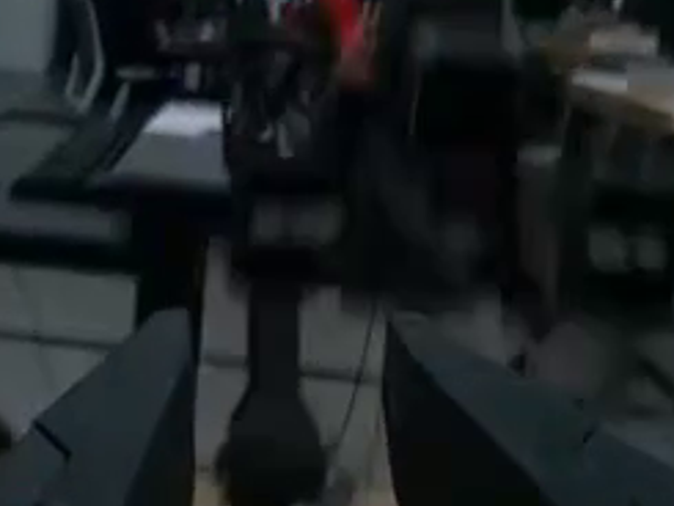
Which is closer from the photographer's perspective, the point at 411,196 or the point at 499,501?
the point at 499,501

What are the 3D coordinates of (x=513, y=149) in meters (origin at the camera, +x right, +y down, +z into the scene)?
(0.073, -0.044, 0.394)

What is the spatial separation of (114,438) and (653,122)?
2494 millimetres

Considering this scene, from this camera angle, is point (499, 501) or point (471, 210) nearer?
point (499, 501)

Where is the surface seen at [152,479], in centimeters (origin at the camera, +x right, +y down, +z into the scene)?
(-1.6, 1.9, 7.5)

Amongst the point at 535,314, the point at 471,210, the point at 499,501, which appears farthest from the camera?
the point at 471,210

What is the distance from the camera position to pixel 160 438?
77 mm

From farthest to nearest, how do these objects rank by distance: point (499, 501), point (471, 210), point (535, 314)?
point (471, 210)
point (535, 314)
point (499, 501)

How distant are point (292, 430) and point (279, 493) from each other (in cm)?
7.5

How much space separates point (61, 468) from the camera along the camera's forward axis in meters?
0.065

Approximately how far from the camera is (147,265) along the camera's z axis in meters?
1.147

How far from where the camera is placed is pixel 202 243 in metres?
1.142

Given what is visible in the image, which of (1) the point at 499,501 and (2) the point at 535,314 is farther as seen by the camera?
(2) the point at 535,314

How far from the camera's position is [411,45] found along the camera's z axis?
0.403 meters

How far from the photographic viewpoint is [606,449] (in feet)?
0.241

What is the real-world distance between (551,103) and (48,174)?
98.7cm

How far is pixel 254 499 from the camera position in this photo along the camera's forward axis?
0.816m

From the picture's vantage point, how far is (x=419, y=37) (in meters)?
0.401

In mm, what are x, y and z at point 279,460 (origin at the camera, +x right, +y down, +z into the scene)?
(-53, 179, 784)

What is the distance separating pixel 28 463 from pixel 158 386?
0.017 metres

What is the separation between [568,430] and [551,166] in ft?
1.071

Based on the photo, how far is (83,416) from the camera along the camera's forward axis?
0.075 metres

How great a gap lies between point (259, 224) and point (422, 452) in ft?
1.020
